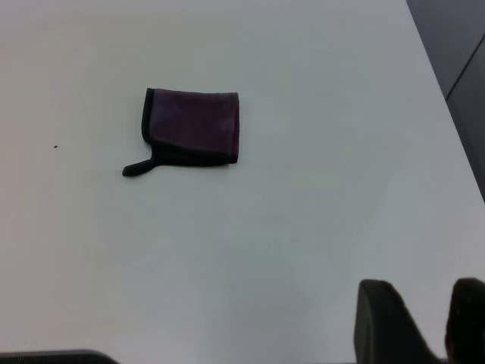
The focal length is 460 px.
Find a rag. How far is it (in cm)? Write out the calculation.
Position in the image: (191, 127)
Edges: (142, 132), (239, 132)
Apparent size = 239 - 142 = 97 px
Actual size ≈ 11.9 cm
Depth = focal length × actual size / apparent size = 460 × 11.9 / 97 = 56.4 cm
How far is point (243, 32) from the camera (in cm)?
69.2
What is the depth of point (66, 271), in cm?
48.2
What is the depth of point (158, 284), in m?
0.480
